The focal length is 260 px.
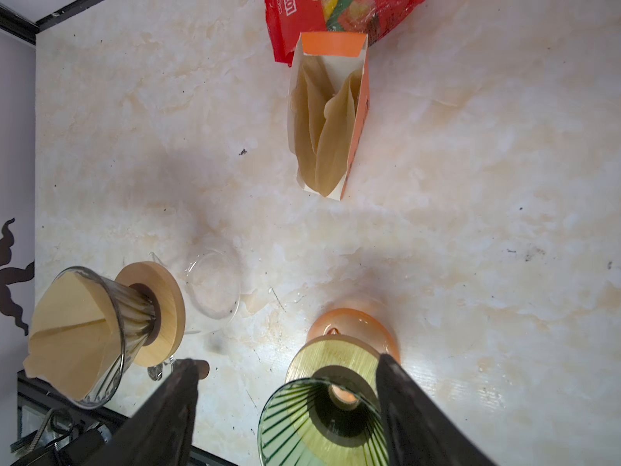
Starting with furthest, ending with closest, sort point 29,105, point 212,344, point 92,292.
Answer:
point 29,105 → point 212,344 → point 92,292

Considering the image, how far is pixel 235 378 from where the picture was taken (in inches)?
14.51

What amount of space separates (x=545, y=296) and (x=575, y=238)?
54mm

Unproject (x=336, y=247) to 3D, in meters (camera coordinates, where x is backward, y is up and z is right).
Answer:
(-0.318, -0.015, 0.029)

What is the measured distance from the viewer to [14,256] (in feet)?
1.750

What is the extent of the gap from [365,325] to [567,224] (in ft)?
0.667

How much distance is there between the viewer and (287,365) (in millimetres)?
343

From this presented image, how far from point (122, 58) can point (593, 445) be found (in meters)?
0.751

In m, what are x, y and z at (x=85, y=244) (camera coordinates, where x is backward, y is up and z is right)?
(-0.462, -0.021, -0.432)

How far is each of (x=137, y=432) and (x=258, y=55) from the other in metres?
0.390

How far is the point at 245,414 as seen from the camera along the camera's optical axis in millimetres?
365

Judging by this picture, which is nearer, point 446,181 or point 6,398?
point 446,181

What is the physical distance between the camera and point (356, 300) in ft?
1.028

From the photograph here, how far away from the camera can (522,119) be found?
0.261 m

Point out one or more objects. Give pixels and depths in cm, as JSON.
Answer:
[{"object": "open orange-and-white filter box", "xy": [330, 117], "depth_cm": 21.9}, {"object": "wooden collar", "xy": [161, 311], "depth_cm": 24.9}]

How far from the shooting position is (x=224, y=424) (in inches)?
14.82

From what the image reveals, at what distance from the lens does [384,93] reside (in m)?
0.295

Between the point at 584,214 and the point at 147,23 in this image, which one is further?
the point at 147,23
